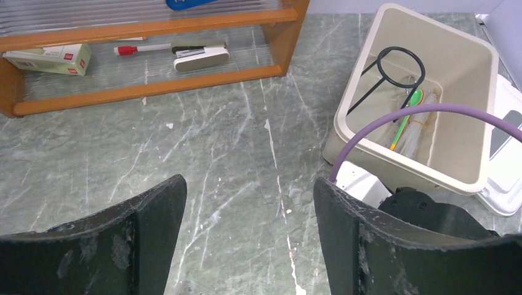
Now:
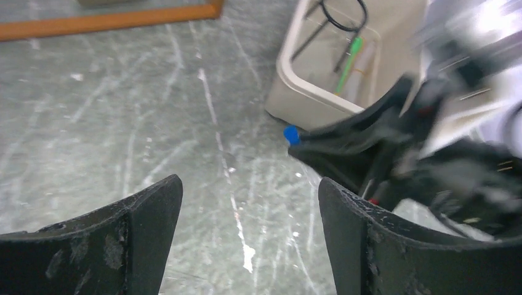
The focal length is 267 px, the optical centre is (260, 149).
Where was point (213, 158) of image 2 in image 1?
[273, 199]
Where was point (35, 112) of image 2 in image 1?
[138, 153]
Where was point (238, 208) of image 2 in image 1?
[292, 248]
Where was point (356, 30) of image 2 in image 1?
[412, 86]
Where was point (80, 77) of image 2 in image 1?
[172, 126]
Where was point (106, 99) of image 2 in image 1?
[189, 143]
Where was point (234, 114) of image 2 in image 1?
[293, 160]
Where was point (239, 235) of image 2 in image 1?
[292, 274]
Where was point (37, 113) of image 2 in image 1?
[140, 153]
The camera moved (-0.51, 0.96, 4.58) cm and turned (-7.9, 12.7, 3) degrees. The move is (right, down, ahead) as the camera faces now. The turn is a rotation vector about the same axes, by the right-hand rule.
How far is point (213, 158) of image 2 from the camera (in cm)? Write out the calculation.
In image 1: (273, 199)
Lens distortion: small
With the camera's turn undone = (273, 199) rotated by (7.9, -12.7, -3) degrees = (215, 163)
Parallax in y = 163 − 158 = 5 px, too small to triangulate
Depth ≈ 40.9 cm
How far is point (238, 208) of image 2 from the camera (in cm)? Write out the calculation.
In image 1: (292, 248)
Lens distortion: small
With the camera's turn undone = (292, 248) rotated by (7.9, -12.7, -3) degrees = (236, 207)
Parallax in x = 236 − 238 = -2 px, too small to triangulate
Depth ≈ 40.0 cm
